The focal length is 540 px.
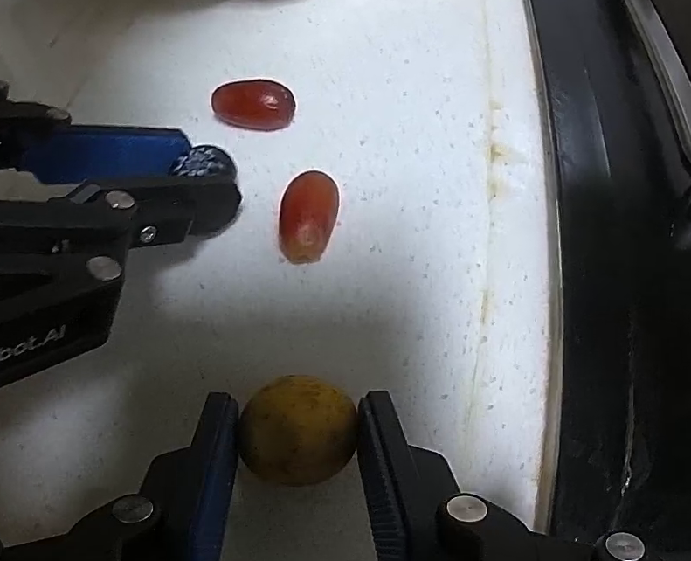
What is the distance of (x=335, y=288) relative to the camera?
0.517 feet

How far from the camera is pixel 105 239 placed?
0.110 m

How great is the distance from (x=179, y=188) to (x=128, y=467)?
0.255 ft

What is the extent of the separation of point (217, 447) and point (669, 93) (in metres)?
0.208

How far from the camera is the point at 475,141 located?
0.185 meters

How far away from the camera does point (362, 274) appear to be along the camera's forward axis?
0.522 feet

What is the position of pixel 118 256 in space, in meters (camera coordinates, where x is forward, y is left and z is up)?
(0.111, 0.050, 0.005)

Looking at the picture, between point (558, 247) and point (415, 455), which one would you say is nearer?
point (415, 455)

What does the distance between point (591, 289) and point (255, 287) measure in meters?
0.099

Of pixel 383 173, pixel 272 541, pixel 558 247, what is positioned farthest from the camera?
pixel 383 173

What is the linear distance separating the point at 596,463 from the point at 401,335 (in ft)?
0.209

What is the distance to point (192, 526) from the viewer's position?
0.075 m

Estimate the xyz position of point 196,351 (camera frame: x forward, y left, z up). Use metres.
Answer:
(0.150, 0.042, -0.021)

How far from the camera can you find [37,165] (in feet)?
0.430

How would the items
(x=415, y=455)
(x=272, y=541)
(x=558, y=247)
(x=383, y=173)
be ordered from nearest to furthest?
(x=415, y=455), (x=272, y=541), (x=558, y=247), (x=383, y=173)

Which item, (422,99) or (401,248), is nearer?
(401,248)

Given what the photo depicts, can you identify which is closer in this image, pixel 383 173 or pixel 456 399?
pixel 456 399

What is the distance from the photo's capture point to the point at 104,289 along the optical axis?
9.5cm

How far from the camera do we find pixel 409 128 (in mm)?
190

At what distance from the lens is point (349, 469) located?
13.0 centimetres

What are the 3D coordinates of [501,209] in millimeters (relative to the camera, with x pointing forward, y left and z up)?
(168, -51, 23)

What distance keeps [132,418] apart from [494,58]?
19.4cm

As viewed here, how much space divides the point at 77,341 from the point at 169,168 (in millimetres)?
85
